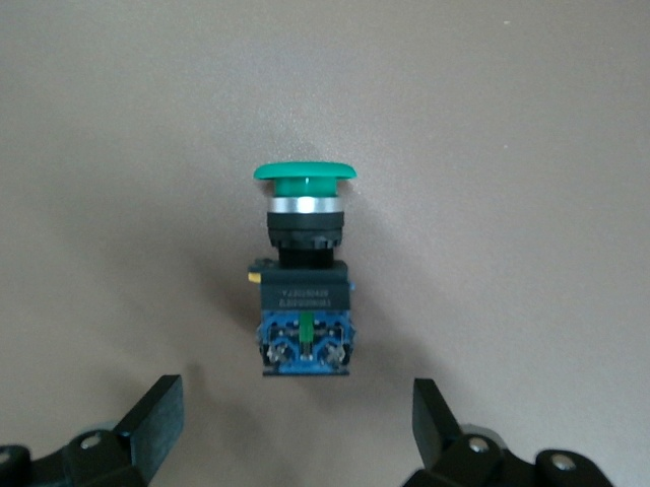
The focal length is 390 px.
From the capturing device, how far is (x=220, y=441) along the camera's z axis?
0.548 feet

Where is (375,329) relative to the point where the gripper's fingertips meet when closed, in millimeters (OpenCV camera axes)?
(31, -24, 5)

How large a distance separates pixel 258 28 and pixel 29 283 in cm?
14.1

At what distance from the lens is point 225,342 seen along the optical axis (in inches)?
6.52

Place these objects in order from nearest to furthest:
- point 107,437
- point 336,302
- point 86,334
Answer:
point 107,437, point 336,302, point 86,334

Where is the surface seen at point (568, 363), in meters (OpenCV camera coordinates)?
(0.106, 0.053, 0.172)

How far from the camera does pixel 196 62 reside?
16.0 centimetres

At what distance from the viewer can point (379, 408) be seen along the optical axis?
0.556ft

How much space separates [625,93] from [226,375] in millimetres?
210

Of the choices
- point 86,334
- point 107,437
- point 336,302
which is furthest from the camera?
point 86,334

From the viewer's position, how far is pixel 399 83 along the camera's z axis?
16.4 centimetres

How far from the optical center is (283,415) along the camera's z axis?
168 mm

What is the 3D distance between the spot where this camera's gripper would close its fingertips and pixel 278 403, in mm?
13

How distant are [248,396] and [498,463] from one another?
0.104 meters

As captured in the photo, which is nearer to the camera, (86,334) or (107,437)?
(107,437)

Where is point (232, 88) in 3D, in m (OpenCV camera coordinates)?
(-0.039, -0.064, 0.161)

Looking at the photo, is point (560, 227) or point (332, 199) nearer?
point (332, 199)

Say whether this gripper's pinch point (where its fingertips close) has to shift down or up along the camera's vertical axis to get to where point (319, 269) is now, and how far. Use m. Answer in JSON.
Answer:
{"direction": "up", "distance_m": 0.051}

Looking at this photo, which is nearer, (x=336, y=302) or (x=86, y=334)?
(x=336, y=302)

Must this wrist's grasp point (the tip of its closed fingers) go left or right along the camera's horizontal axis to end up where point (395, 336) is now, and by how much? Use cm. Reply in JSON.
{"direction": "right", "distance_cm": 4.0}

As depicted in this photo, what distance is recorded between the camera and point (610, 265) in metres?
0.171

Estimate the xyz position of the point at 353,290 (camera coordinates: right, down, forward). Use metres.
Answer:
(0.011, 0.019, 0.167)

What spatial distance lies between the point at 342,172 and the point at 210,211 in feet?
0.196

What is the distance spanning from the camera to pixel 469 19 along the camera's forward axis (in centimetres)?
16.4

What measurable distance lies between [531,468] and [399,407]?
7.3cm

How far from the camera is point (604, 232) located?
170mm

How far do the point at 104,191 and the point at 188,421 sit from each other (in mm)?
103
